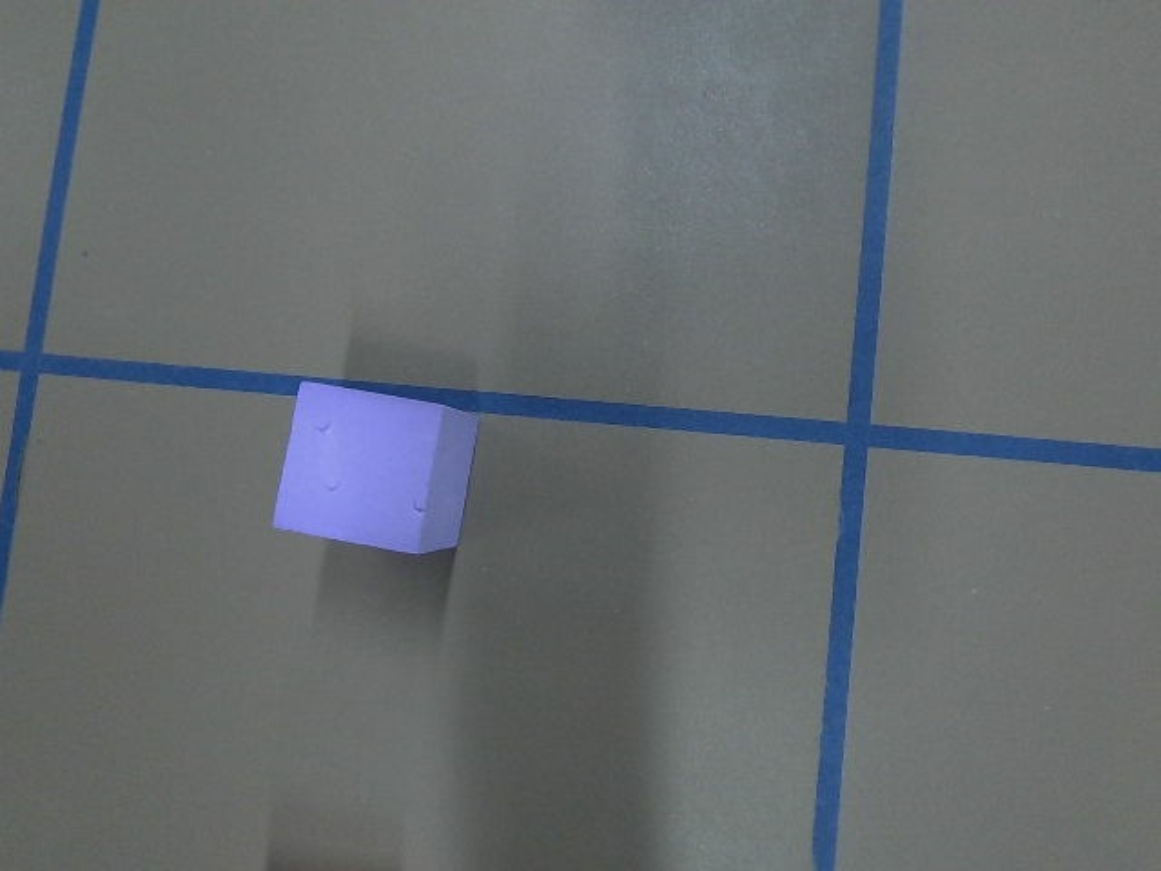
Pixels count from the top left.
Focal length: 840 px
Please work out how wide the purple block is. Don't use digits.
Eighty-one millimetres.
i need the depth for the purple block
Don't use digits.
Three hundred thirty-four millimetres.
